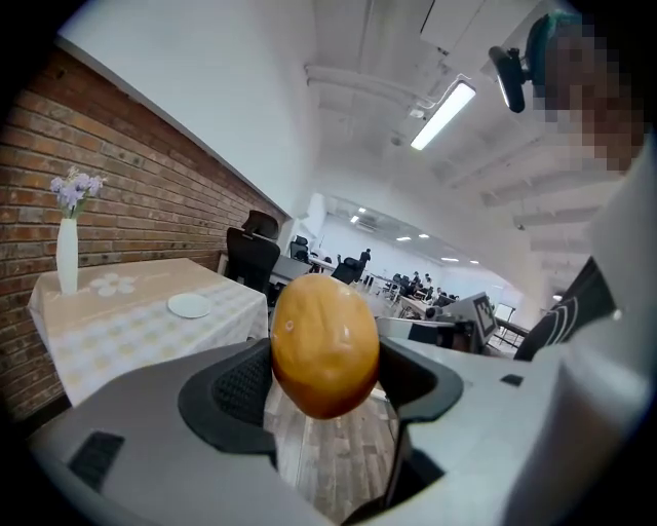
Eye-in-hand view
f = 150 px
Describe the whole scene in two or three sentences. A gripper holds a shiny orange-yellow, rounded object in front of the camera. To the left, a table with a checked covering, a white plate and a vase of pale purple flowers stands against a brick wall. Behind are office chairs and desks in a large white room with bright ceiling lights, and part of a person is visible on the right.
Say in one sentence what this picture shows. It shows a gripper holding a shiny orange-yellow object in an office-like room, with a table and a brick wall to the left.
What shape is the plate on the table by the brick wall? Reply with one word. Round
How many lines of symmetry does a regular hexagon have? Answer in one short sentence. A regular hexagon has six lines of symmetry.
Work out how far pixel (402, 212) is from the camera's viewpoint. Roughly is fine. Approx. 3.0 m.
